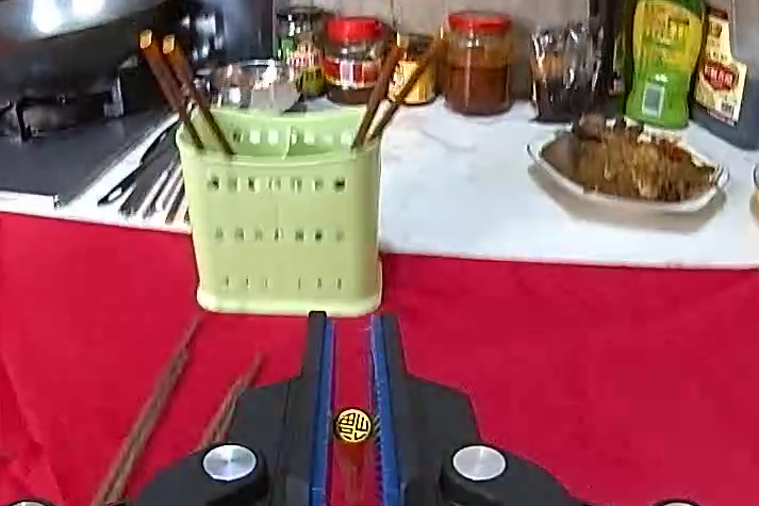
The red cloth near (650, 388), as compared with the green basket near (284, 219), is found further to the right in the image.
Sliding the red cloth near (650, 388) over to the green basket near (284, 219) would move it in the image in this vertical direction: up.
